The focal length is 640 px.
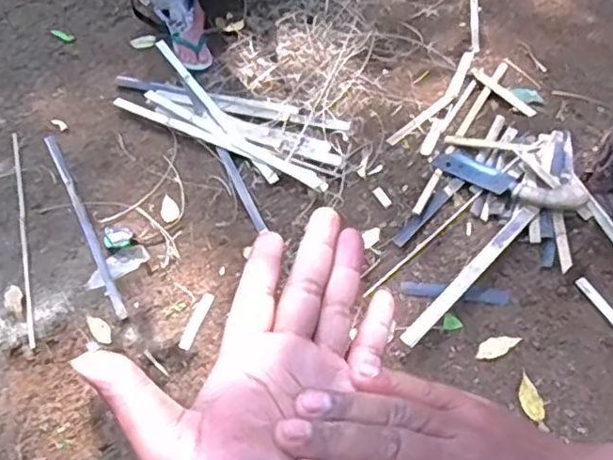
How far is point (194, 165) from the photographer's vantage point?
1.754 metres

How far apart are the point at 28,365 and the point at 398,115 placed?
1139mm

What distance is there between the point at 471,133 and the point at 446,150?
0.378 feet

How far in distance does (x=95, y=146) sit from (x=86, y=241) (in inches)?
12.84

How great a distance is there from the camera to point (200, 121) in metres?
1.795

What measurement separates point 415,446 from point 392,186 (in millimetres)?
1357

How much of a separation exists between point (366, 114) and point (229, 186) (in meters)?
0.438

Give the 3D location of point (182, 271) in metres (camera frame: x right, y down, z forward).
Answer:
(-0.305, 0.102, 1.568)

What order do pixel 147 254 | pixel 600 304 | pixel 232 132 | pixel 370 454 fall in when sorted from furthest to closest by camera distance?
pixel 232 132, pixel 147 254, pixel 600 304, pixel 370 454

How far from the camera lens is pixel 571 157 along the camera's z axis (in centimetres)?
152.3

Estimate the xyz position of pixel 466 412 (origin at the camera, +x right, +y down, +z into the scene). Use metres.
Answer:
(0.082, 0.094, 0.327)

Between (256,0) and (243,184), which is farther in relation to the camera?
(256,0)

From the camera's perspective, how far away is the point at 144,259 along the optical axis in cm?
158.9

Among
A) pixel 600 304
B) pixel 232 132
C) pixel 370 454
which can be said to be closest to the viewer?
pixel 370 454

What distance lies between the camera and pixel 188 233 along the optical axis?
1629 millimetres

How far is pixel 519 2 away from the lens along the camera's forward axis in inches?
80.89

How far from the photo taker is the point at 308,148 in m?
1.742

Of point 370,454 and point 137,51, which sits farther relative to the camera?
point 137,51

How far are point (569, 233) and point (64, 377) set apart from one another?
3.918 feet

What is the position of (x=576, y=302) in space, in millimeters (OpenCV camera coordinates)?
(592, 159, 1398)

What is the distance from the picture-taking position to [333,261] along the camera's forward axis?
34.5cm

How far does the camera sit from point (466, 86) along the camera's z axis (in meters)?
1.802

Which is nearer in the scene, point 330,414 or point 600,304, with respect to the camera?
point 330,414
